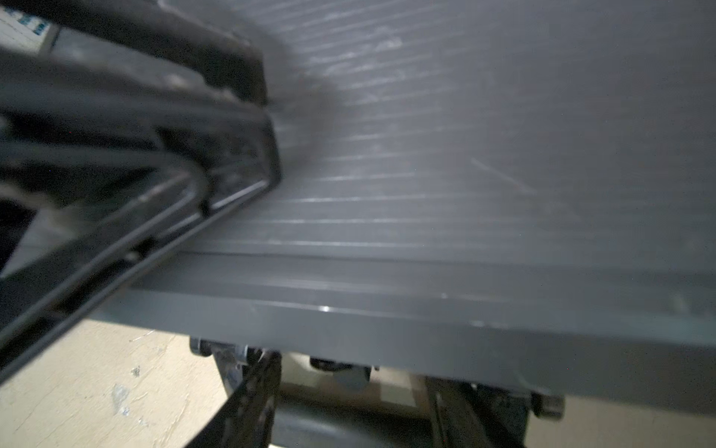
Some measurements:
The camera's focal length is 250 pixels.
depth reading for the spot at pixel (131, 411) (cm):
17
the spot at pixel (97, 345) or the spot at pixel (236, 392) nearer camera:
spot at pixel (236, 392)
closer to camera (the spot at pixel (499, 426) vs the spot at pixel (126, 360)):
spot at pixel (499, 426)
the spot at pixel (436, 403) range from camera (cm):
8
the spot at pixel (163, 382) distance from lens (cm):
17
